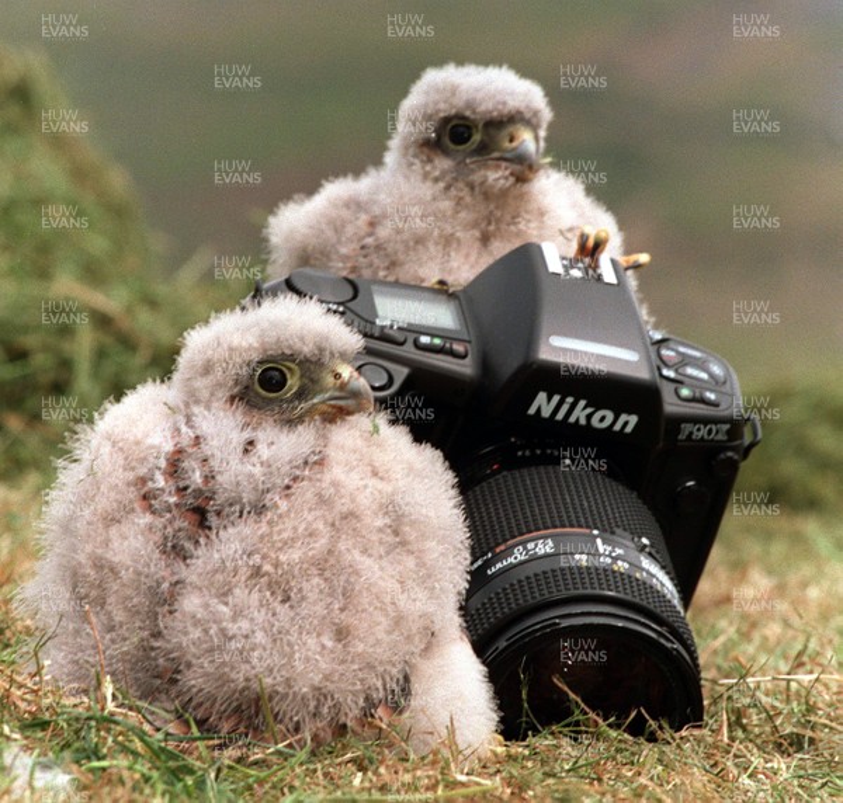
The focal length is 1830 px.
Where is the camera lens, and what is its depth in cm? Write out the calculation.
Position in the image: (576, 602)
Edges: (506, 470), (644, 732)
Span in the image = sqrt((644 - 506)^2 + (732 - 470)^2) = 296 px
Real span: about 8.8 cm
Distance = focal length * real span / span in the image = 1830 * 8.8 / 296 = 54.4 cm
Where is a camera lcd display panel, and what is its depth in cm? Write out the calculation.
Position in the image: (417, 308)
Edges: (373, 298), (461, 317)
Span in the image = sqrt((461 - 373)^2 + (317 - 298)^2) = 90 px
Real span: about 2.8 cm
Distance = focal length * real span / span in the image = 1830 * 2.8 / 90 = 56.9 cm
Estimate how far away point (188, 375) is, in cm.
51.4
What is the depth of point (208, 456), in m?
0.498
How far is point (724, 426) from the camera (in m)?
0.591
